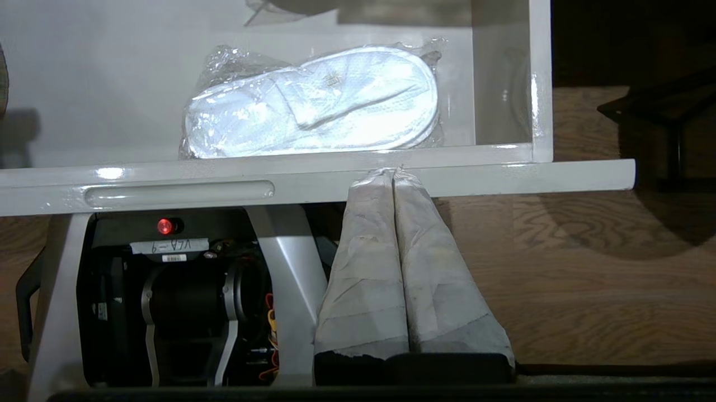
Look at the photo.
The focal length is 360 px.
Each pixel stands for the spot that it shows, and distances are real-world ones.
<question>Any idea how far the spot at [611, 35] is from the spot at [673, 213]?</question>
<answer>Approximately 41.6 cm.</answer>
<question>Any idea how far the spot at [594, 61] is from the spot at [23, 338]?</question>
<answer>Approximately 123.6 cm.</answer>
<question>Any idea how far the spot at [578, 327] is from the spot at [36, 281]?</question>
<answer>Approximately 107.3 cm.</answer>
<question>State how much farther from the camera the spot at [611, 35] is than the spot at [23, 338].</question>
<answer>Approximately 15.5 cm.</answer>
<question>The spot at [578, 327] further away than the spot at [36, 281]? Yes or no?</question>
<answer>Yes.</answer>
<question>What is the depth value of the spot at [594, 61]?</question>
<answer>Approximately 77.3 cm.</answer>
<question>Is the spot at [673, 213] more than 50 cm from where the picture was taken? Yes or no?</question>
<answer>Yes.</answer>
